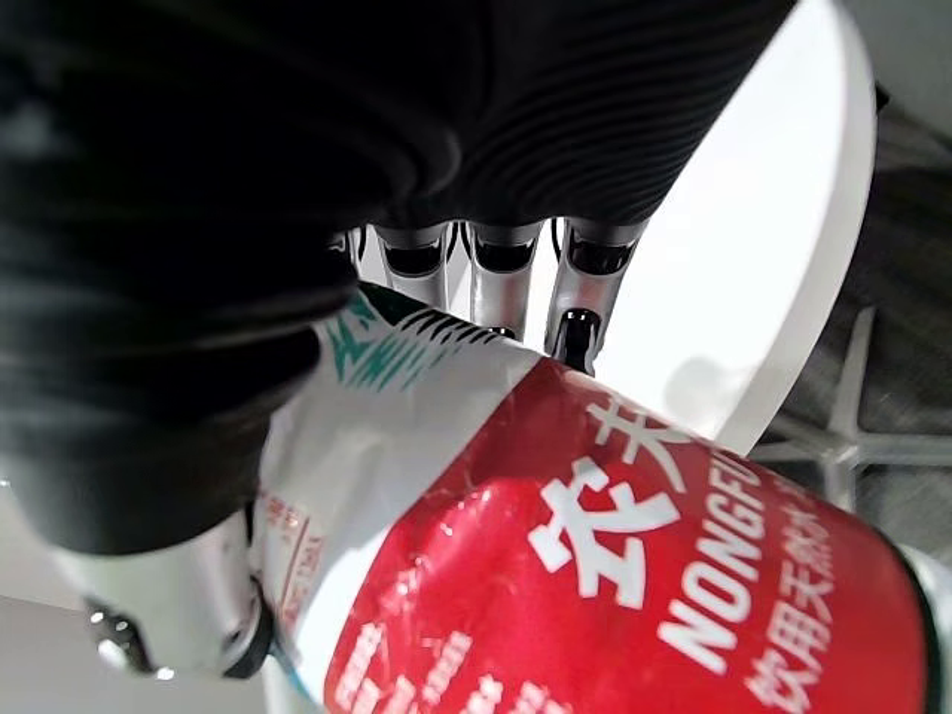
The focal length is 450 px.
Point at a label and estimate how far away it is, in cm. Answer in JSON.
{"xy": [597, 561], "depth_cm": 6.5}
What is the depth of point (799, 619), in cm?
6.1
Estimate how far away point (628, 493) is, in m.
0.070
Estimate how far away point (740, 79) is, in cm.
6.1
